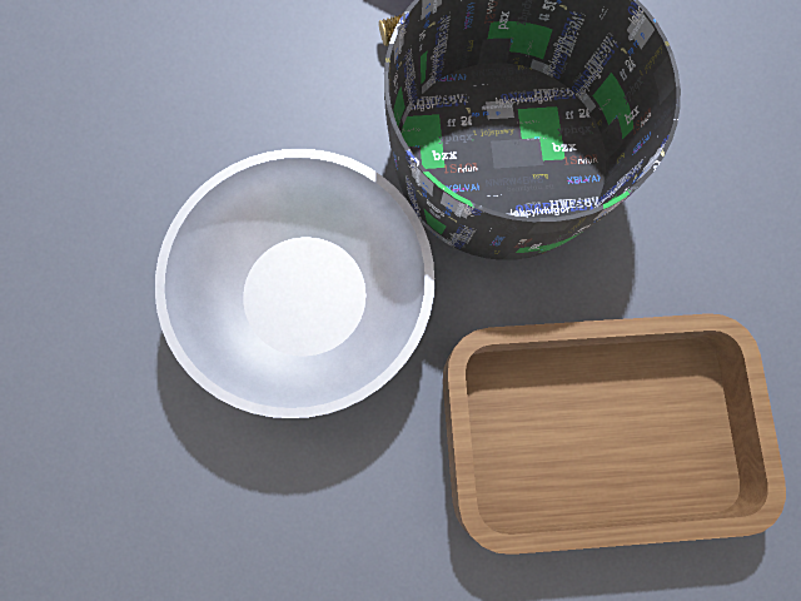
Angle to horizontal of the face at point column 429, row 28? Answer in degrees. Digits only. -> 86
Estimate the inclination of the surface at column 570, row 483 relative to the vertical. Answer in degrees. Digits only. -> 90
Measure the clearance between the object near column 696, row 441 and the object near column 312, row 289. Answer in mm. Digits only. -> 15
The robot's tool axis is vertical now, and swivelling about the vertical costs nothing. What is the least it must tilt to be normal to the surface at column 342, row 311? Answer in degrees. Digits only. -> 0
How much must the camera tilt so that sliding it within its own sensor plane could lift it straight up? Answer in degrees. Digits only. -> 77
